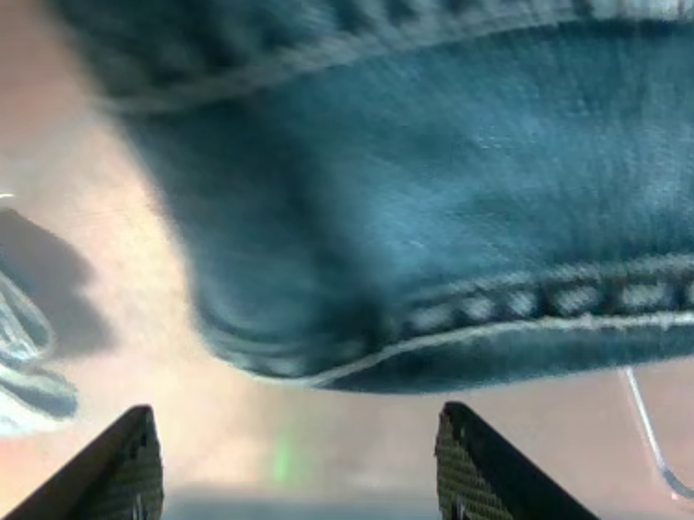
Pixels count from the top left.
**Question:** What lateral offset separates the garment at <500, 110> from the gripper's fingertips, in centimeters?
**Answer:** right by 5.5

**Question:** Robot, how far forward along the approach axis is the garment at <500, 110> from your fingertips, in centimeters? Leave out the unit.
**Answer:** 9.2

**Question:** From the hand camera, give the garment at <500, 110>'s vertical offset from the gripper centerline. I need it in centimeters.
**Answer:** up by 2.8

